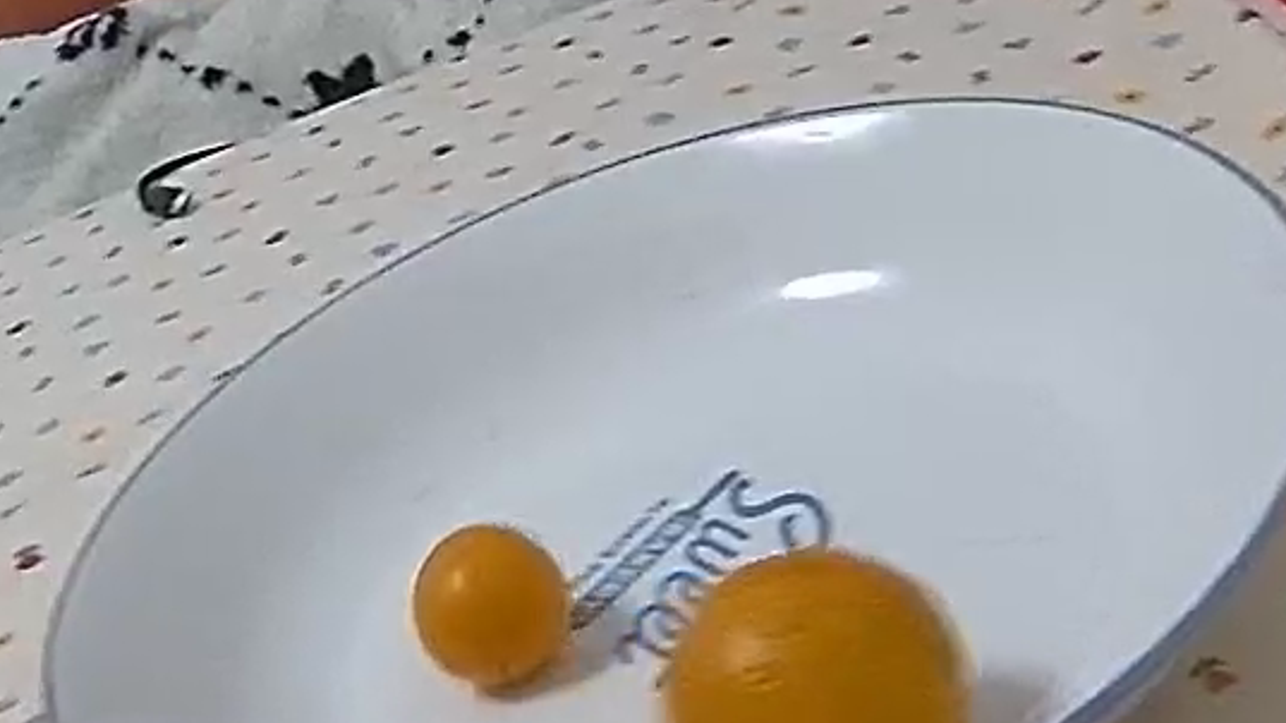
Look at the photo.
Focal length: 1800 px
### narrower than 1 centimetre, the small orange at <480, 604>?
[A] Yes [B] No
B

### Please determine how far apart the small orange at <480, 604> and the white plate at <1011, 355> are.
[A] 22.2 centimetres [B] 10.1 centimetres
B

